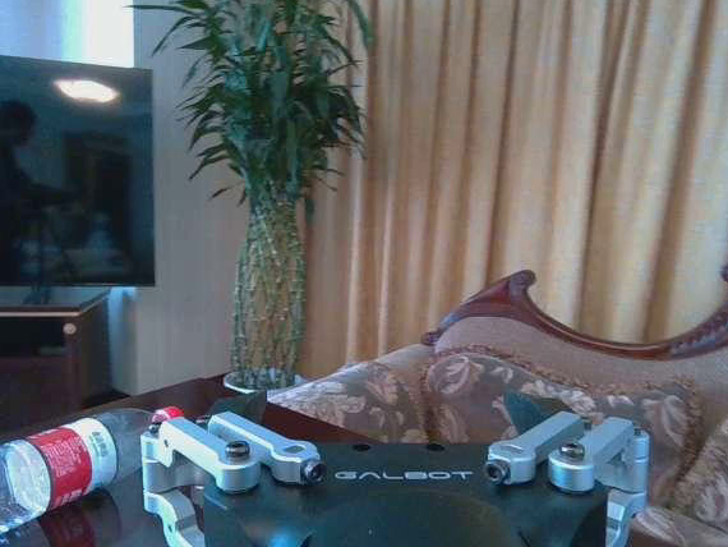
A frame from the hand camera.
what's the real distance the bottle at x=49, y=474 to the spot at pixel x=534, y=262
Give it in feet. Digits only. 6.6
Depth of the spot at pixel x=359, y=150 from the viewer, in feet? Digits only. 8.4
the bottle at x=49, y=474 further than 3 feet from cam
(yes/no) No
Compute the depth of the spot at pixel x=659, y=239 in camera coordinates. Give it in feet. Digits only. 6.1
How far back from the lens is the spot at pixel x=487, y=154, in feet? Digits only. 7.2
